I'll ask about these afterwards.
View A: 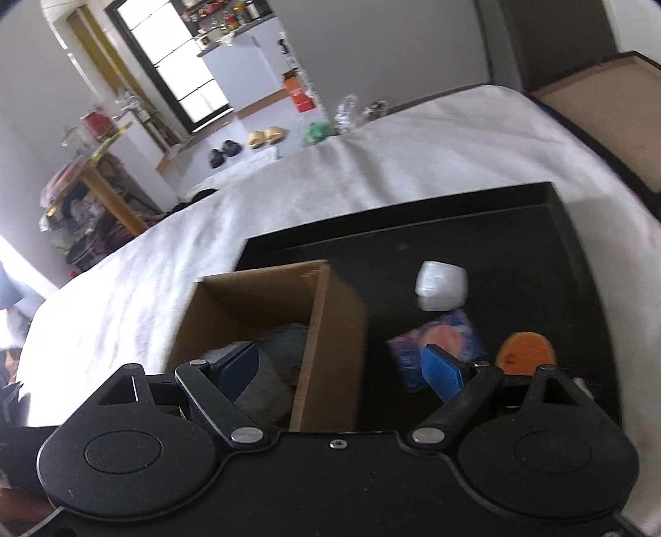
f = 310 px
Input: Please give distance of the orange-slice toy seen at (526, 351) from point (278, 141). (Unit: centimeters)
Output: The Euclidean distance from the orange-slice toy seen at (526, 351) to point (278, 141) measures 176.3 cm.
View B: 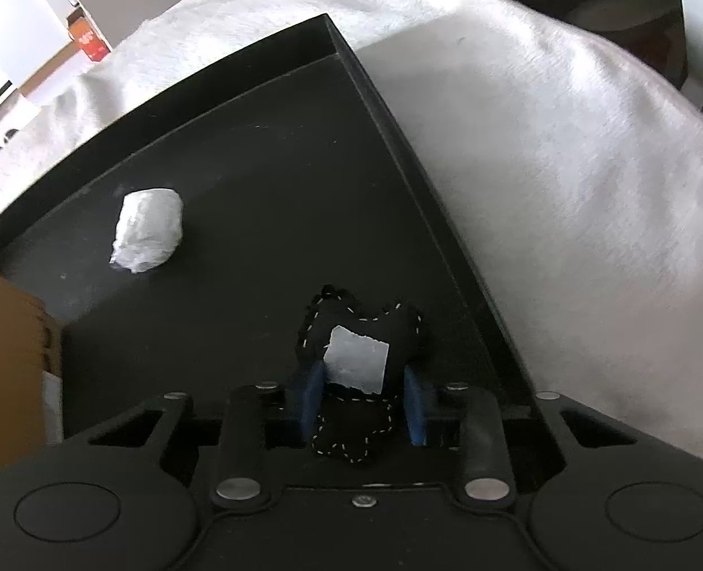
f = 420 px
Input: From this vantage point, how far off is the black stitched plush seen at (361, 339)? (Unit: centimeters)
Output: The z-distance from the camera to the black stitched plush seen at (361, 339) is 12.4 cm.
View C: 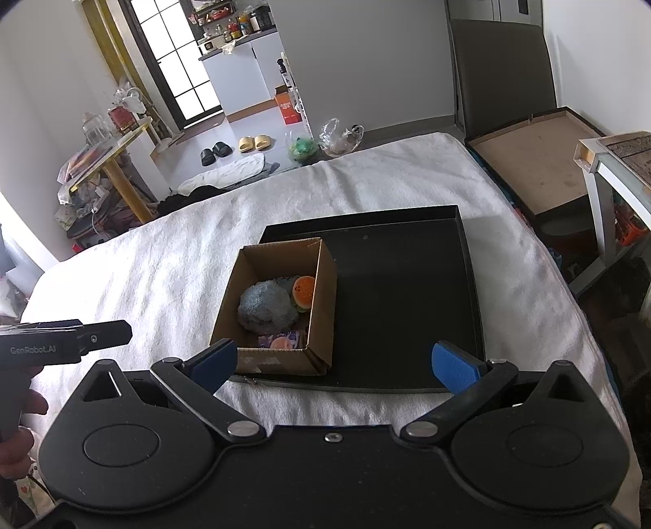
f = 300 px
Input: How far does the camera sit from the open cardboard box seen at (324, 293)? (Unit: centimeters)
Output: The scene depth at the open cardboard box seen at (324, 293) is 41.9 cm.
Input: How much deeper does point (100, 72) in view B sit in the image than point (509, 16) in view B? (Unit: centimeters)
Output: Point (100, 72) in view B is farther from the camera than point (509, 16) in view B by 17.8 cm.
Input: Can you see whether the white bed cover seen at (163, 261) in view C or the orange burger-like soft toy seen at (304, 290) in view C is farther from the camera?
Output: For the white bed cover seen at (163, 261) in view C versus the orange burger-like soft toy seen at (304, 290) in view C, the deeper object is the white bed cover.
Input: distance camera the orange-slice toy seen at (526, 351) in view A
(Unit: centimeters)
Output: In camera coordinates, the orange-slice toy seen at (526, 351) in view A has a depth of 19.0 cm.
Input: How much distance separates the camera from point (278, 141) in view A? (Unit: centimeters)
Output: Point (278, 141) in view A is at a depth of 166.7 cm.
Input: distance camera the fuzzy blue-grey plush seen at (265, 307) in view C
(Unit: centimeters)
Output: The distance from the camera to the fuzzy blue-grey plush seen at (265, 307) in view C is 42.0 cm.
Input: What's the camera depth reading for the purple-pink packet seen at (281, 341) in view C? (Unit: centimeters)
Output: From where the picture was taken, the purple-pink packet seen at (281, 341) in view C is about 42.7 cm away.
